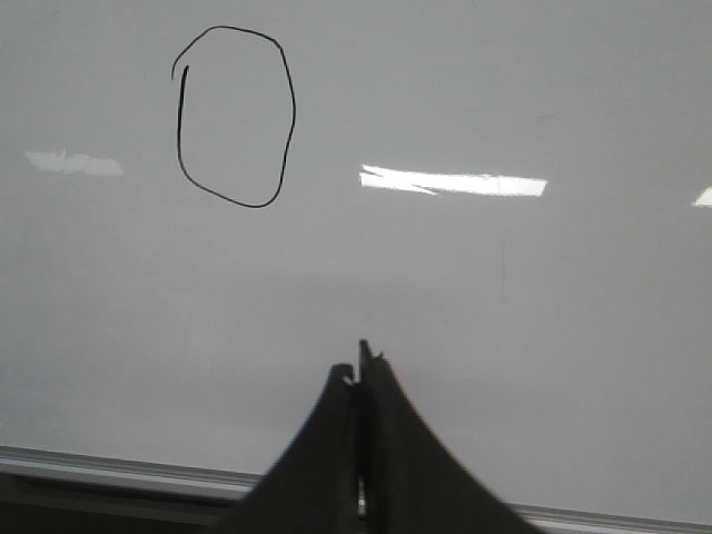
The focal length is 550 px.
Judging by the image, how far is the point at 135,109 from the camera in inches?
14.60

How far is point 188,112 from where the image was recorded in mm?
368

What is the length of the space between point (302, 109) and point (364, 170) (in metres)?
0.058

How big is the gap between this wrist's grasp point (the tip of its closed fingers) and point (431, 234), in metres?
0.238

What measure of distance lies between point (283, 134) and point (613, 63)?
0.212 metres

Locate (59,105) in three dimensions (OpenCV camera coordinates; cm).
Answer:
(-19.9, -10.1, 37.5)

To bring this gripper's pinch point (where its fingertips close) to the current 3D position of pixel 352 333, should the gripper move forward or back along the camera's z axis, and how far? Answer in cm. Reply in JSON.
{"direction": "forward", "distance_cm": 23.0}

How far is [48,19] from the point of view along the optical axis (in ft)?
1.223

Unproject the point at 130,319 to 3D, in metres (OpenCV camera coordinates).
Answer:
(-0.147, 0.044, 0.365)

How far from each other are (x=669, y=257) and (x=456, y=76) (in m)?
0.170

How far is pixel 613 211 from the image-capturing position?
0.335m

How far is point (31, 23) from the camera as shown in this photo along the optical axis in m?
0.374

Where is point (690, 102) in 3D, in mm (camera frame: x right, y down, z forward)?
(205, -92, 336)

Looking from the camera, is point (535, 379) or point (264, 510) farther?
point (535, 379)

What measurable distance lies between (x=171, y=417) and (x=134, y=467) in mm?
43

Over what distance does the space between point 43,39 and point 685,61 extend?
1.362 ft

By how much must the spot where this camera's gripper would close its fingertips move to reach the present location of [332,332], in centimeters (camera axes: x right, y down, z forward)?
(-1.6, 1.8, 23.1)

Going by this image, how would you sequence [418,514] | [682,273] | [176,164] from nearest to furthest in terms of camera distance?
[418,514] → [682,273] → [176,164]

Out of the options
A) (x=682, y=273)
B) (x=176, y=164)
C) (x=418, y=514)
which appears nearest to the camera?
(x=418, y=514)

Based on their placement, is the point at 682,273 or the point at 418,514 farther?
the point at 682,273

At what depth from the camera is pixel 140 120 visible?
371 mm

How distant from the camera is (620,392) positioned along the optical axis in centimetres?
33.0

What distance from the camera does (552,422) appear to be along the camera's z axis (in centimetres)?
33.1

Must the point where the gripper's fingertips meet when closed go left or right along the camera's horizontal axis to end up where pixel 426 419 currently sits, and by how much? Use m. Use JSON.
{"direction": "right", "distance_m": 0.043}

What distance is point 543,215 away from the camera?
0.339 metres

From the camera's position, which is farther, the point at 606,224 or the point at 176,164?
the point at 176,164

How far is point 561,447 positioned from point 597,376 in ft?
0.158
